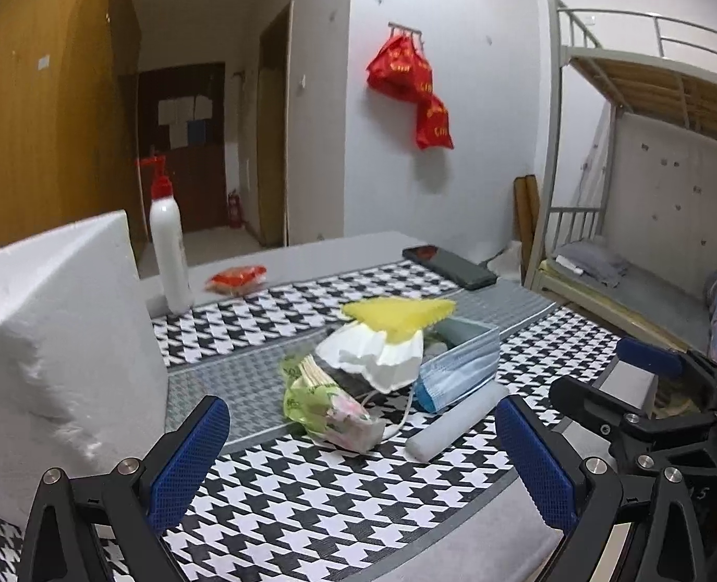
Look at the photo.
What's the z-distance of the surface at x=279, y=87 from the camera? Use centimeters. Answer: About 225.5 centimeters.
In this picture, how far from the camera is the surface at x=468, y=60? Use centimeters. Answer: About 141.1 centimeters.
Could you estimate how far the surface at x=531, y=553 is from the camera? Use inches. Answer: About 4.9 inches.
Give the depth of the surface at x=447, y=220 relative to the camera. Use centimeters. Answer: About 179.3 centimeters.
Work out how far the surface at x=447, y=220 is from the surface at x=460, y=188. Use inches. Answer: About 8.1 inches.
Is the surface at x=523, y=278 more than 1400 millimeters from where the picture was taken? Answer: Yes.
